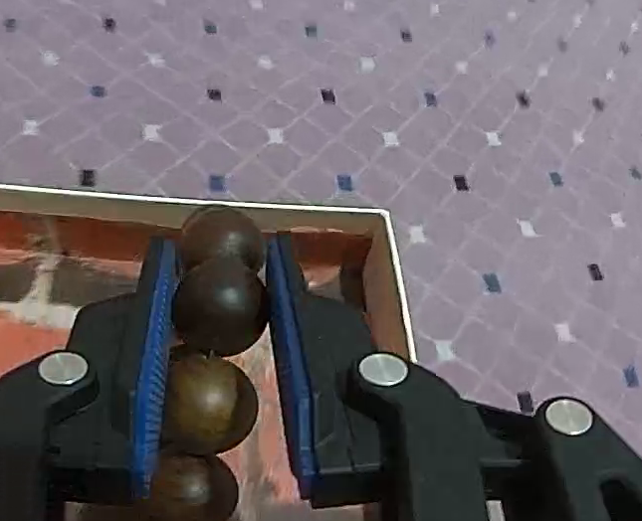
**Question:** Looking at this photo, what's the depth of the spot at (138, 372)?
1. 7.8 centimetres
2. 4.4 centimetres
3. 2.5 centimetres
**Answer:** 1

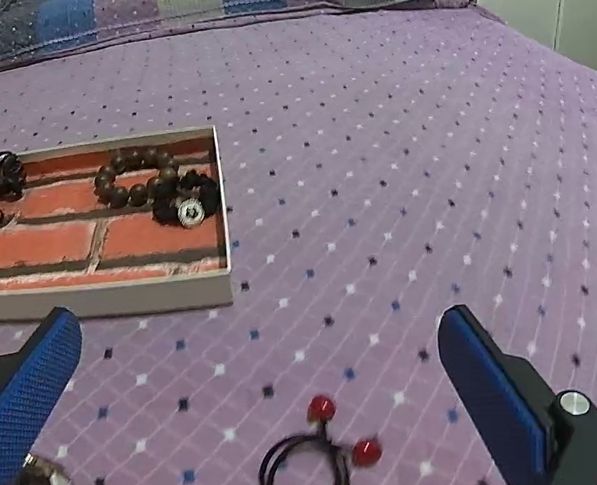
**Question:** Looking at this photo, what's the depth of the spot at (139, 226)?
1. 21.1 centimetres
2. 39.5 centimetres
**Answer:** 2

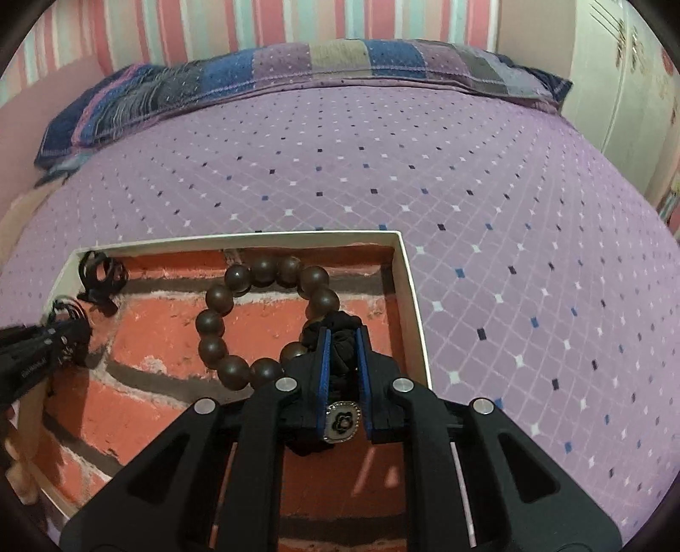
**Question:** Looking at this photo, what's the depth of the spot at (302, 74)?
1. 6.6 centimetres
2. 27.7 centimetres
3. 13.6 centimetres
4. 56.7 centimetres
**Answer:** 4

